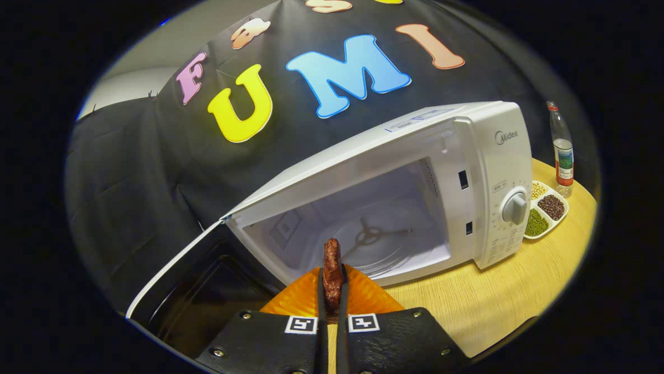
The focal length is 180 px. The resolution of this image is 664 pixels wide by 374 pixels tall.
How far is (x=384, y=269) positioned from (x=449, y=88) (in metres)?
0.630

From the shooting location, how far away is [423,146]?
0.438 feet

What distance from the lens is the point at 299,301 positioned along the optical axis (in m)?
0.083

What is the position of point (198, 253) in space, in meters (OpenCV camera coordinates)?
(-0.161, 0.089, 0.162)

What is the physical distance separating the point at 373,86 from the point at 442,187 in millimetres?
492

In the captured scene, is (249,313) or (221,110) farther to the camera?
(221,110)

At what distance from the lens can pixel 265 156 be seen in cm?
62.6

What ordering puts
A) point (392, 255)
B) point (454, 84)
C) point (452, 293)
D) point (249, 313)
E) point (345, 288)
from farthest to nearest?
1. point (454, 84)
2. point (392, 255)
3. point (452, 293)
4. point (345, 288)
5. point (249, 313)

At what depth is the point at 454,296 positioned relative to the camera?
0.158 meters

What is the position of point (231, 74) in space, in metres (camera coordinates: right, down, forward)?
(-0.421, -0.553, 0.536)

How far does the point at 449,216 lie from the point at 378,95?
0.491 m

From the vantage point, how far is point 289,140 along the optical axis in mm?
596

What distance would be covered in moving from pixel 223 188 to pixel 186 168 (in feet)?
0.877

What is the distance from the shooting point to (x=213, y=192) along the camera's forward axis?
0.700m

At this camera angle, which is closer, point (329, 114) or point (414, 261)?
point (414, 261)

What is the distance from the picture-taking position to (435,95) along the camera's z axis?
0.450 m

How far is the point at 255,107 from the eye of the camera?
569mm
